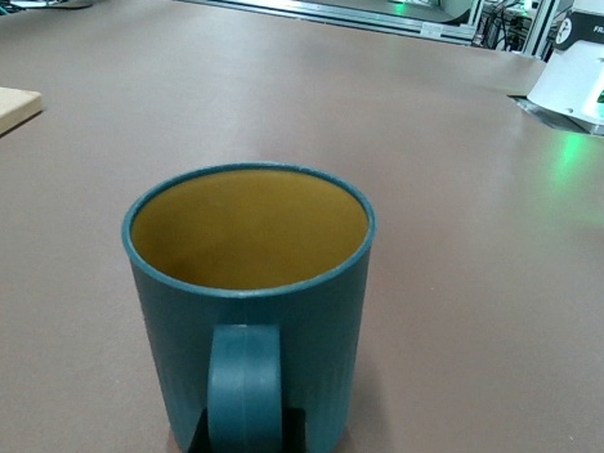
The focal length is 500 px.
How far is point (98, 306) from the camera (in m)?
0.259
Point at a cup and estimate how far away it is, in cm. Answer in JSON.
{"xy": [249, 252], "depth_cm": 19.9}
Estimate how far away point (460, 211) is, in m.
0.424
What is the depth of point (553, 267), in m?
0.362
